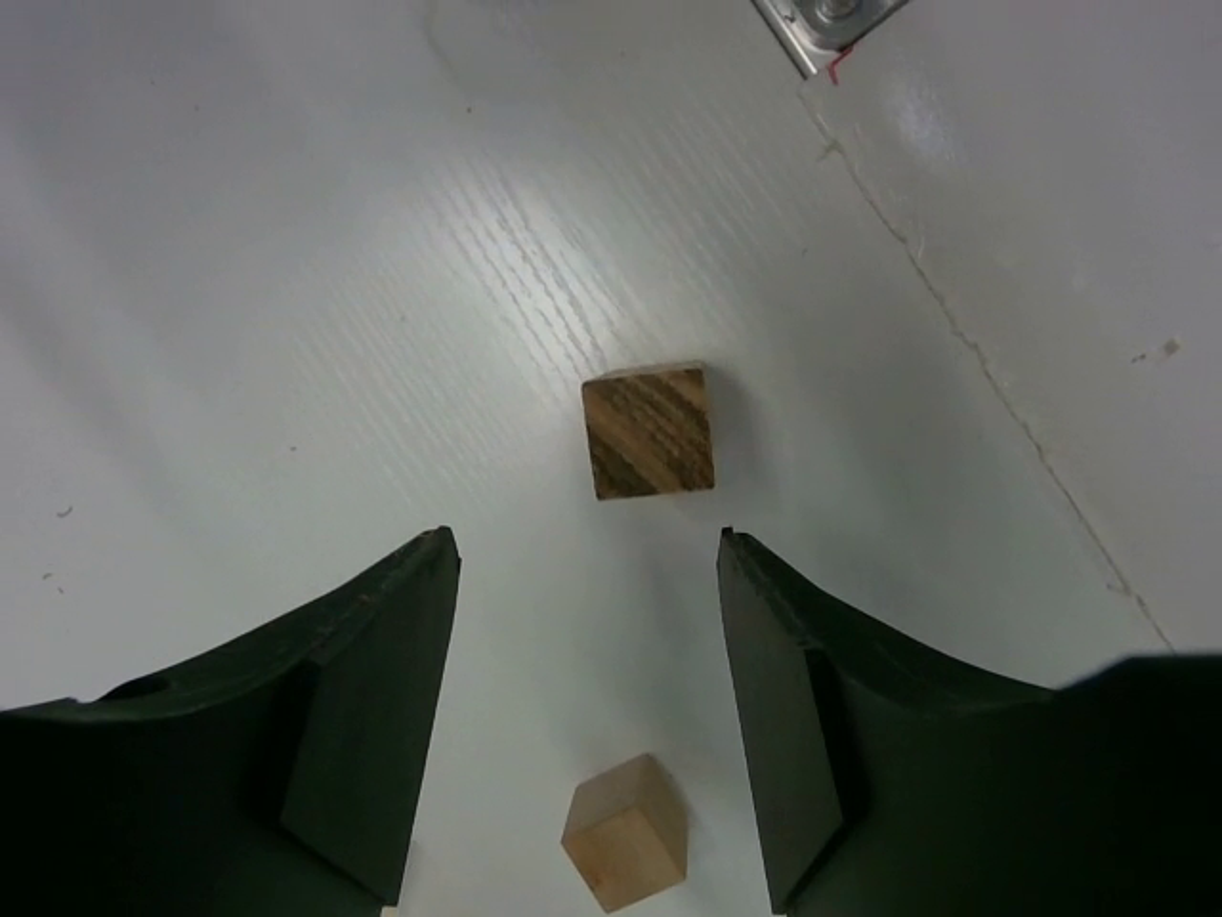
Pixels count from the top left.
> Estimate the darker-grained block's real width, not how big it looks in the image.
about 2.9cm
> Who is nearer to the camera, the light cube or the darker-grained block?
the darker-grained block
